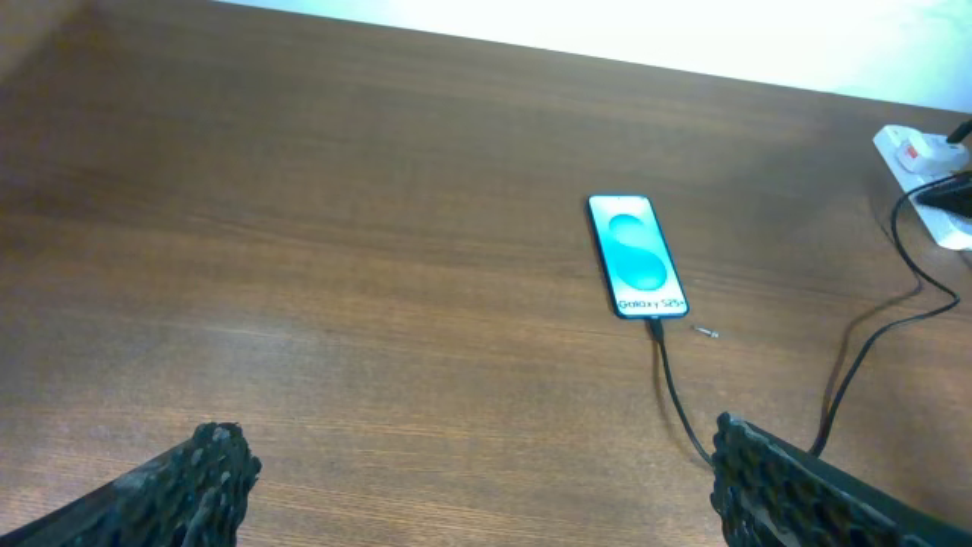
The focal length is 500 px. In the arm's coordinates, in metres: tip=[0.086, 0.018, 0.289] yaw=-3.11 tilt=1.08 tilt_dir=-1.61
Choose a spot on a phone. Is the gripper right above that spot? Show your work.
Phone: pixel (635, 257)
Going straight down, the gripper lands: below the picture
Error right in the picture ≈ 0.194 m
Error up in the picture ≈ 0.285 m
Picture right, in the arm's axes = (cos(yaw), sin(yaw)) = (cos(-3.11), sin(-3.11)) = (-1.000, -0.032)
Picture up, in the arm's axes = (-sin(yaw), cos(yaw)) = (0.032, -1.000)
Move = error right × picture right + error up × picture up = 0.194 × (-1.000, -0.032) + 0.285 × (0.032, -1.000) = (-0.185, -0.291) m
Target = tip + move = (0.086, 0.018) + (-0.185, -0.291) = (-0.099, -0.273) m
Distance to move = √((-0.185)² + (-0.291)²) = 0.345 m
Lined up (within 0.02 m)? 0.345 ≥ 0.02, so no
